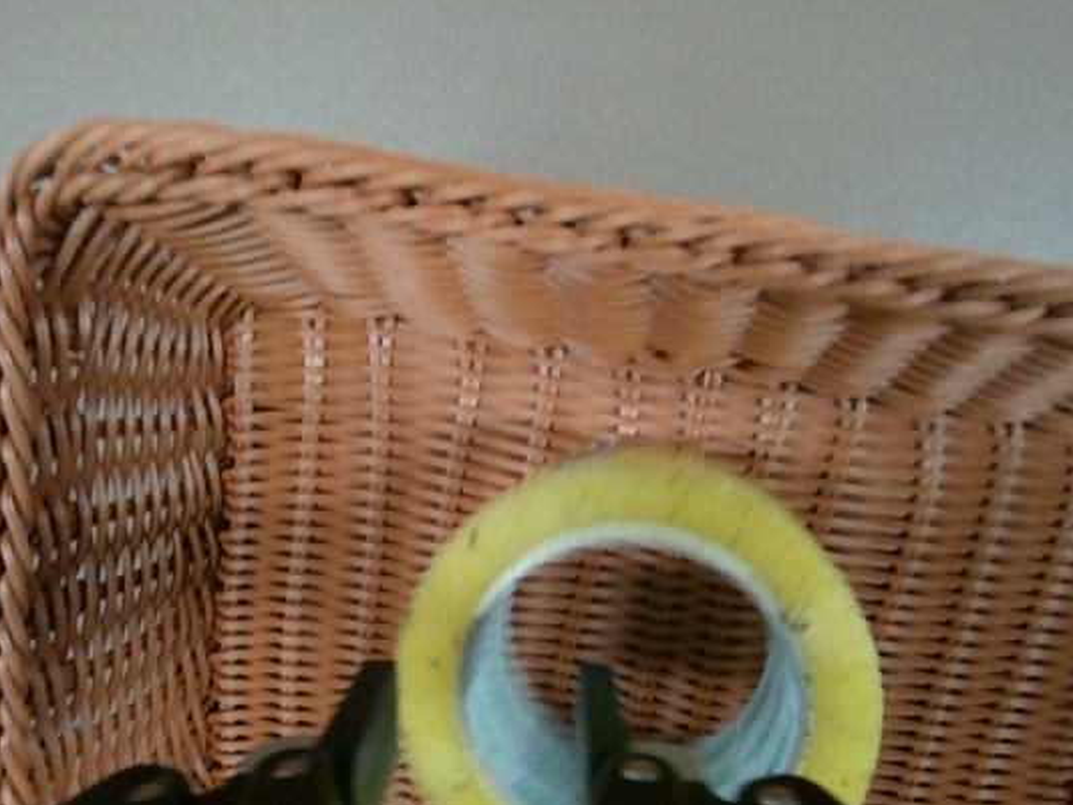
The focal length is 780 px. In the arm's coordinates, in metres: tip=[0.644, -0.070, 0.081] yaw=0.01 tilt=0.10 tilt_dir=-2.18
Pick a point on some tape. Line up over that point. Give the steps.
Tape: pixel (494, 761)
Where the gripper would land: (497, 679)
Offset right in the image ≈ 0.001 m
Offset up in the image ≈ -0.015 m
Image right, in the arm's axes = (cos(yaw), sin(yaw)) = (cos(0.01), sin(0.01)) = (1.000, 0.010)
Image up, in the arm's axes = (-sin(yaw), cos(yaw)) = (-0.010, 1.000)
Move = offset right * image right + offset up * image up = 0.001 * (1.000, 0.010) + (-0.015) * (-0.010, 1.000) = (0.001, -0.015) m
New position = tip + move = (0.644, -0.070) + (0.001, -0.015) = (0.645, -0.085) m
Length of the move = sqrt(0.001^2 + (-0.015)^2) = 0.015 m
Lined up before the move (within 0.02 m)? 0.015 < 0.02, so yes
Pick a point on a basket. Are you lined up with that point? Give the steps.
Basket: pixel (266, 359)
Where the gripper would land: (497, 679)
Offset right in the image ≈ -0.071 m
Offset up in the image ≈ 0.075 m
Image right, in the arm's axes = (cos(yaw), sin(yaw)) = (cos(0.01), sin(0.01)) = (1.000, 0.010)
Image up, in the arm's axes = (-sin(yaw), cos(yaw)) = (-0.010, 1.000)
Move = offset right * image right + offset up * image up = -0.071 * (1.000, 0.010) + 0.075 * (-0.010, 1.000) = (-0.072, 0.074) m
New position = tip + move = (0.644, -0.070) + (-0.072, 0.074) = (0.572, 0.004) m
Length of the move = sqrt((-0.072)^2 + 0.074^2) = 0.103 m
Lined up (within 0.02 m)? 0.103 >= 0.02, so no
